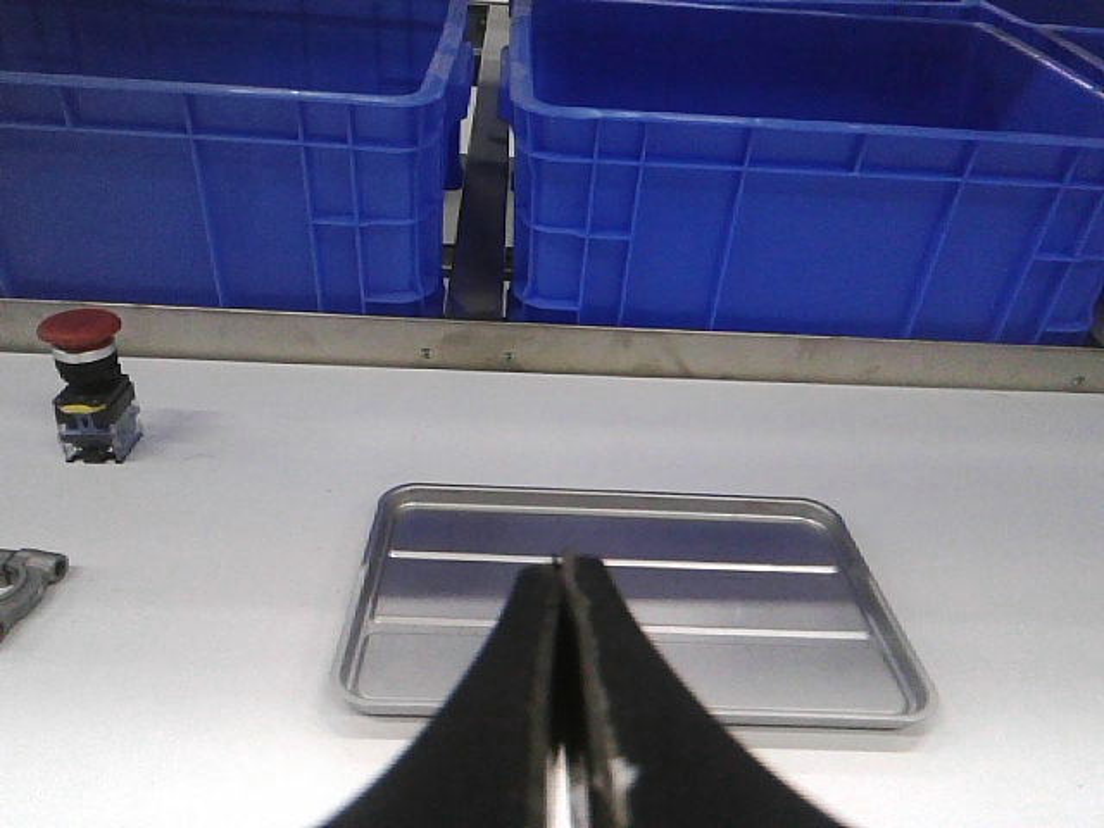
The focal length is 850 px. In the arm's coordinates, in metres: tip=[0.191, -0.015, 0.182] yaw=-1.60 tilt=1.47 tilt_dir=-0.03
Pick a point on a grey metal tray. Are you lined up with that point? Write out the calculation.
Grey metal tray: pixel (454, 521)
Spot straight below the gripper: below the picture
Offset right in the picture ≈ -0.049 m
Offset up in the picture ≈ 0.269 m
Picture right, in the arm's axes = (cos(yaw), sin(yaw)) = (cos(-1.60), sin(-1.60)) = (-0.029, -1.000)
Picture up, in the arm's axes = (-sin(yaw), cos(yaw)) = (1.000, -0.029)
Move = offset right * picture right + offset up * picture up = -0.049 * (-0.029, -1.000) + 0.269 * (1.000, -0.029) = (0.270, 0.041) m
New position = tip + move = (0.191, -0.015) + (0.270, 0.041) = (0.461, 0.026) m
Length of the move = sqrt(0.270^2 + 0.041^2) = 0.273 m
Lined up (within 0.02 m)? 0.273 >= 0.02, so no
